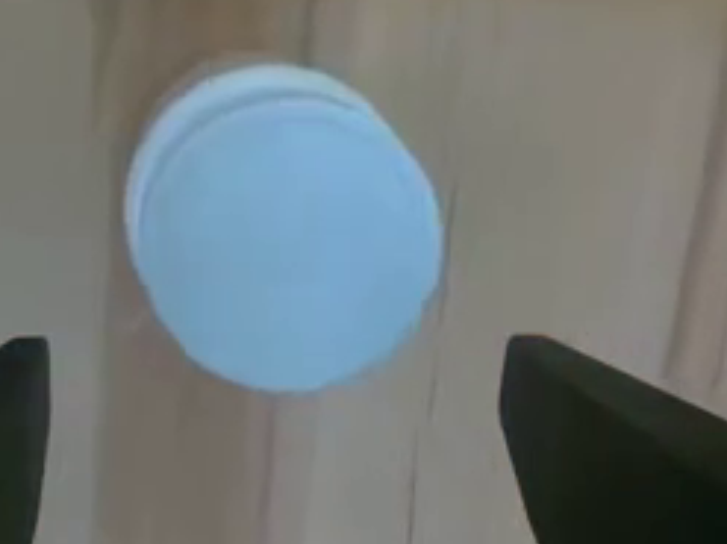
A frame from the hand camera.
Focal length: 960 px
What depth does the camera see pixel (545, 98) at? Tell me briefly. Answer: Maybe 18.6 centimetres.
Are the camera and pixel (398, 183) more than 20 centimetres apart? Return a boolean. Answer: false
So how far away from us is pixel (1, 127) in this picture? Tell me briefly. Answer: Maybe 16.7 centimetres.
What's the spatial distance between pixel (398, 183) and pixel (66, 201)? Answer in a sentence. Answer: It's about 8.6 centimetres.
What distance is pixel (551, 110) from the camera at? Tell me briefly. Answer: Depth: 18.7 centimetres.
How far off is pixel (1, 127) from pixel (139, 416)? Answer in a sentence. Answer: The distance is about 6.3 centimetres.
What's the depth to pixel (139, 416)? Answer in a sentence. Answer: Its depth is about 18.7 centimetres.
